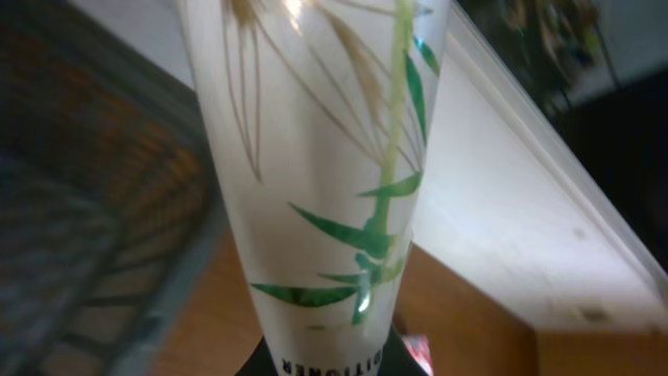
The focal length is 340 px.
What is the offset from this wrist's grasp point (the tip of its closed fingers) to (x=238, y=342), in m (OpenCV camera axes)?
(-0.144, 0.196, 0.410)

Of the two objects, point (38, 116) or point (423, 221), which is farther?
point (423, 221)

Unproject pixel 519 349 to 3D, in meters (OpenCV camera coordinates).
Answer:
(0.556, 0.485, 1.014)

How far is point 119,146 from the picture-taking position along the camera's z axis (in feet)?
1.588

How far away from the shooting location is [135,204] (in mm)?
472

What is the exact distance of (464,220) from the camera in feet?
2.267

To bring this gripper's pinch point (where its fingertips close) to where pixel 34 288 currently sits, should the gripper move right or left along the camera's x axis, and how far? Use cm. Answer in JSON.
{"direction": "left", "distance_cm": 32.3}

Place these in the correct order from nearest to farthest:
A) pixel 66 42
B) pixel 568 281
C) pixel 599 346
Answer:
1. pixel 66 42
2. pixel 568 281
3. pixel 599 346

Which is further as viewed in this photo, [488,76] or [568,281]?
[568,281]

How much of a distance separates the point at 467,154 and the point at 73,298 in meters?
0.564

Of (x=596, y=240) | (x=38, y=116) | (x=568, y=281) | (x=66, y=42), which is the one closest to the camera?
(x=38, y=116)

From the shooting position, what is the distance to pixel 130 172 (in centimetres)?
48.1

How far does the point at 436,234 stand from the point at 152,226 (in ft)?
1.852

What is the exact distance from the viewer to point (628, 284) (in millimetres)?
726

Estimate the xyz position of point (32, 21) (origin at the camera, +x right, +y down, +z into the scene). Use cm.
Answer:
(-41.4, -22.9, 46.0)

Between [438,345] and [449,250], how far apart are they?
0.224 meters

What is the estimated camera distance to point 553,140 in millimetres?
502

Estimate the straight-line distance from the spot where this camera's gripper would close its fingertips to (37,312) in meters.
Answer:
0.421

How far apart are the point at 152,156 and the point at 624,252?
862mm

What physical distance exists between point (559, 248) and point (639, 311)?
0.348 meters

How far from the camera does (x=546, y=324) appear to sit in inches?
39.69

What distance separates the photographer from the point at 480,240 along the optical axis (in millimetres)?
736

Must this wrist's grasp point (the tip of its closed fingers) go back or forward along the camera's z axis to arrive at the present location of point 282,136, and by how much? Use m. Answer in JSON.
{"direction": "back", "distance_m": 0.027}

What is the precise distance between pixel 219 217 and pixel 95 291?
19.4 centimetres

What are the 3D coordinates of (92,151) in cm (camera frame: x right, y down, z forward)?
(-33.2, -5.0, 45.9)

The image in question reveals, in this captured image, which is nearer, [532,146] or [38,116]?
[38,116]

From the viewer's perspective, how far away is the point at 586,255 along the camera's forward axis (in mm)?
680
